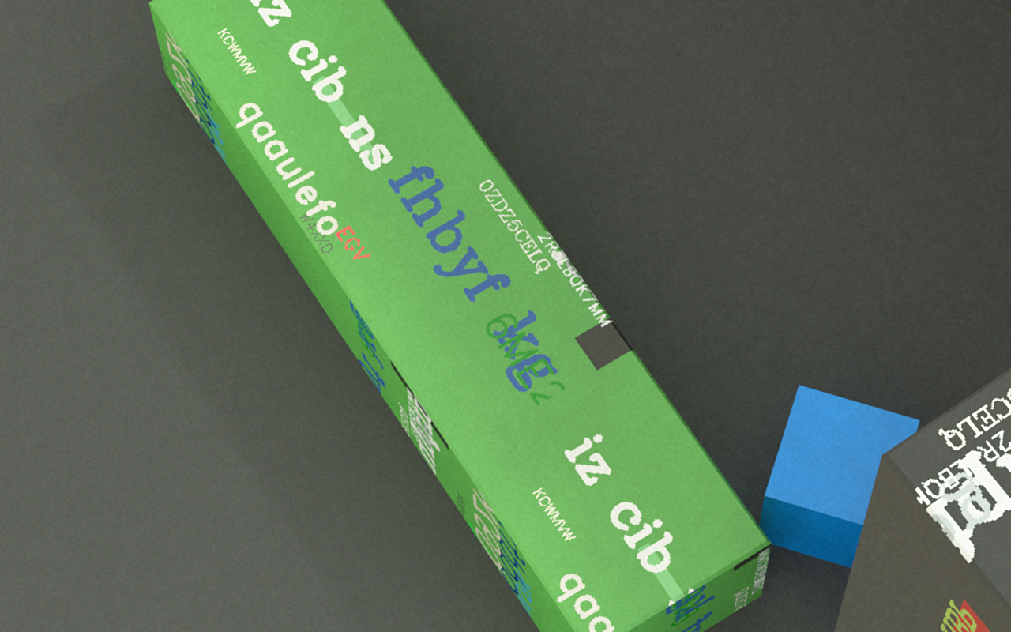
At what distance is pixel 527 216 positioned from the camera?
2.367 feet

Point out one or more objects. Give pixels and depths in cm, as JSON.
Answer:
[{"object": "cube", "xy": [828, 473], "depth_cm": 70.3}]

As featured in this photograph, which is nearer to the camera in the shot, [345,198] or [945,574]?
[945,574]

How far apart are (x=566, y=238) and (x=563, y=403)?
71 millimetres

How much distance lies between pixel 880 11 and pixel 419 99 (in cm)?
13.1

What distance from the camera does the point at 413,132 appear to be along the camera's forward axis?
0.731m

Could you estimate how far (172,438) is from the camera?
0.739 metres

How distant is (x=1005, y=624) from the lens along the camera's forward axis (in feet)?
1.825

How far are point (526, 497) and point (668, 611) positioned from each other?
0.041 metres

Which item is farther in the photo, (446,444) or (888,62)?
(888,62)

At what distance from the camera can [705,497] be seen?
0.692 meters

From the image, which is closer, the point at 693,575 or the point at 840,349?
the point at 693,575

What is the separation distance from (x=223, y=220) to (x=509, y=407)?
105 millimetres

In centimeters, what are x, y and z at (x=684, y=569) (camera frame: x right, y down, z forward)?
(4.0, 5.7, 68.5)

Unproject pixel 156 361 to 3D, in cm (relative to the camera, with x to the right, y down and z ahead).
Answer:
(-8.5, 1.1, 74.8)

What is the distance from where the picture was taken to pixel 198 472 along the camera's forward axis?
736 millimetres

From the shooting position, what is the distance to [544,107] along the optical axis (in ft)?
2.545

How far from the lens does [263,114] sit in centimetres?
73.3
